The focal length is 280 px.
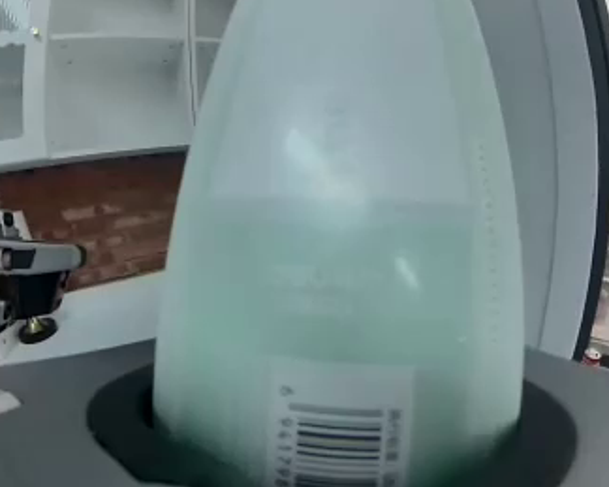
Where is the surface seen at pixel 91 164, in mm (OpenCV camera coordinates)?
(-772, -250, 875)

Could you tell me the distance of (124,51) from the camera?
0.680m

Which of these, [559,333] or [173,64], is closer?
[559,333]

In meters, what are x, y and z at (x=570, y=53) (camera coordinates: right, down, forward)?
(0.612, -0.412, 0.391)

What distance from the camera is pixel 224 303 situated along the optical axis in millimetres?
68

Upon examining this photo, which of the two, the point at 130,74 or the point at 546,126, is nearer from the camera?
the point at 546,126

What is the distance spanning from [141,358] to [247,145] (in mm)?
69

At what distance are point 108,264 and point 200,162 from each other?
3.802 ft

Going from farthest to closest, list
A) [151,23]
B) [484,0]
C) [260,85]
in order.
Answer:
[151,23] → [484,0] → [260,85]

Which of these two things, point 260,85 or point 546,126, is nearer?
point 260,85

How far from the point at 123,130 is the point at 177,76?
0.265m

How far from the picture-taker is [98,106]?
781mm

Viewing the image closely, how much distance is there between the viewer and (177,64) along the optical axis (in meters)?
0.786

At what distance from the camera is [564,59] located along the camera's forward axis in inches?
16.01

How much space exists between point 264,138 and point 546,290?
885 millimetres

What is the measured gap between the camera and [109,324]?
88.2cm

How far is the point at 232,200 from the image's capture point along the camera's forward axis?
0.228ft

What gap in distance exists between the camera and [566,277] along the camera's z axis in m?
0.569

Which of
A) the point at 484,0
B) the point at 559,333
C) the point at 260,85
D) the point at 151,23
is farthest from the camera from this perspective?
the point at 151,23

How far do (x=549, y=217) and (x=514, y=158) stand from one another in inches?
7.13

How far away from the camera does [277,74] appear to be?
0.072 m

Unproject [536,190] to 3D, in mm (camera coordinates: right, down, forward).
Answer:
(595, -114, 582)
